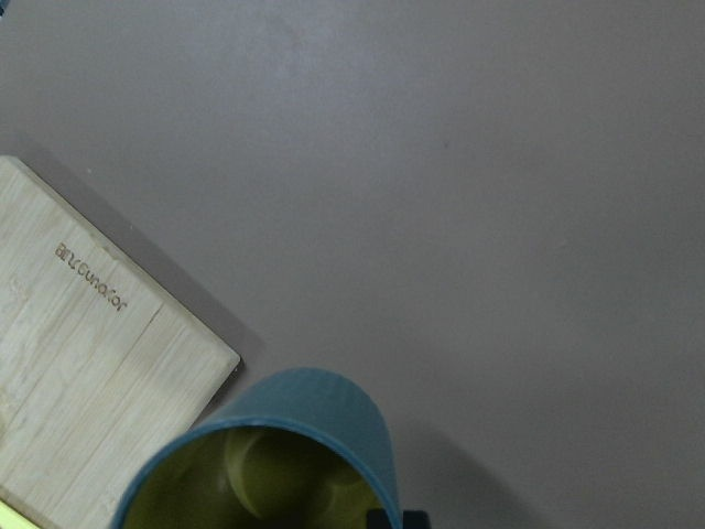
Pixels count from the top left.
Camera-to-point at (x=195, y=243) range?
364 mm.
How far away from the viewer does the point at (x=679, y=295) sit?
293 mm.
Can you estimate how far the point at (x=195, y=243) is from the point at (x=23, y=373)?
166 mm.
